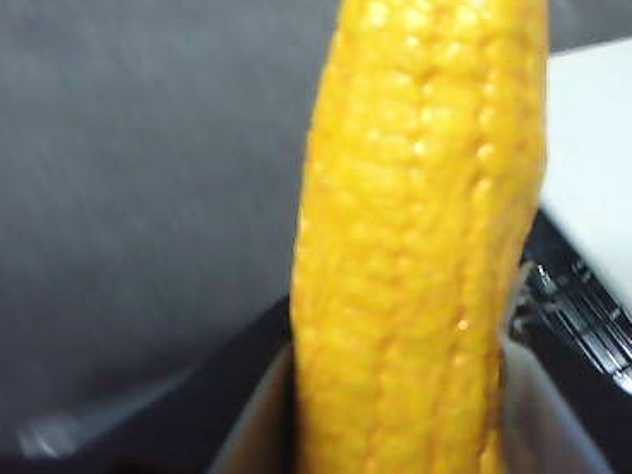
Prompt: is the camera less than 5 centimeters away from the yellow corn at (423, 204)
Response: no

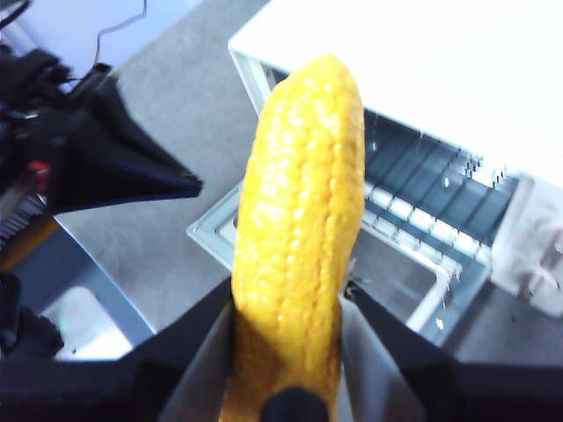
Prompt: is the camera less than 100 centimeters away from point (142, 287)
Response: yes

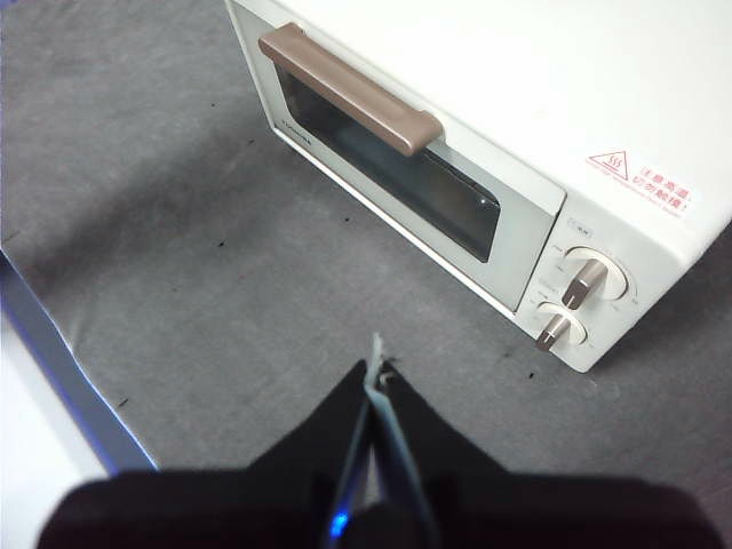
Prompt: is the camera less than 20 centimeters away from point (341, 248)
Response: no

